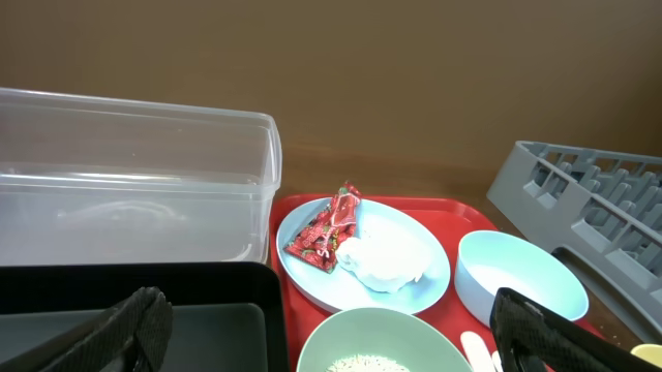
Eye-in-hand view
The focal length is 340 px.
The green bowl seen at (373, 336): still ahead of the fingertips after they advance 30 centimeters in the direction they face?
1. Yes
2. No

2.

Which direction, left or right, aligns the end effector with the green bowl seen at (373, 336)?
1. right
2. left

1.

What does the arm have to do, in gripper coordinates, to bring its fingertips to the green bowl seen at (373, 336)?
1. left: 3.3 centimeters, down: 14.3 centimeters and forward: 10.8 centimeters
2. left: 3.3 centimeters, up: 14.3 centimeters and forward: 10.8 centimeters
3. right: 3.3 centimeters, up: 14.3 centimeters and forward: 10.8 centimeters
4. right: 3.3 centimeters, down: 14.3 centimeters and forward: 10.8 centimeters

4.

